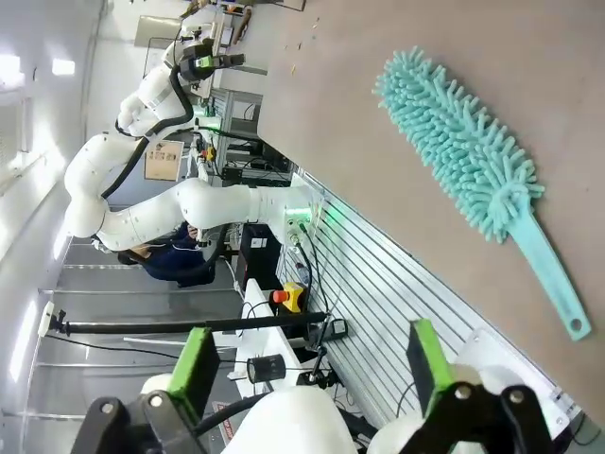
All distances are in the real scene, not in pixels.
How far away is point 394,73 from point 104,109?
6.473 meters

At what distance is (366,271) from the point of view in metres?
0.812

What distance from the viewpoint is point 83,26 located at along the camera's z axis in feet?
12.820

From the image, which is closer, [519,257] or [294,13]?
[519,257]

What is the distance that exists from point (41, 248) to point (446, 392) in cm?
489.8

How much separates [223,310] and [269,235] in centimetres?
234.3

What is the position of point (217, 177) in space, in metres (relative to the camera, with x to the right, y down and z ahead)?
(-0.631, -0.422, 2.460)

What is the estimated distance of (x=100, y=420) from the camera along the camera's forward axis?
80 mm

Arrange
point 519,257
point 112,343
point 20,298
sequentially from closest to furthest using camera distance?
point 519,257, point 20,298, point 112,343

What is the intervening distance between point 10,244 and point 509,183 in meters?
3.770

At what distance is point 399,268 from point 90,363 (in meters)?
3.702

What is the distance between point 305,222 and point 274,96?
398 millimetres

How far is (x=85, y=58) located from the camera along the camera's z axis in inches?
176.16

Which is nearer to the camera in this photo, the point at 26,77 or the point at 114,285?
the point at 26,77

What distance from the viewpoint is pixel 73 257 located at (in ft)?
13.906

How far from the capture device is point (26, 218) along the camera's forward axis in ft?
9.505

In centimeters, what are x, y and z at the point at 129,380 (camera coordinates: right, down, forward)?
(-186.1, 157.4, 312.1)

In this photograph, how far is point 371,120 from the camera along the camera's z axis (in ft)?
1.861

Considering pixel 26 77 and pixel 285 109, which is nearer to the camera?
pixel 285 109

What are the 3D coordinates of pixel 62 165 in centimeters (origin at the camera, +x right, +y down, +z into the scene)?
(-360.8, -104.0, 418.1)

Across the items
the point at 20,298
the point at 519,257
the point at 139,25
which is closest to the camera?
the point at 519,257

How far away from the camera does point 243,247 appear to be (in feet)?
8.453

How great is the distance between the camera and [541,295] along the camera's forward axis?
11.70 inches
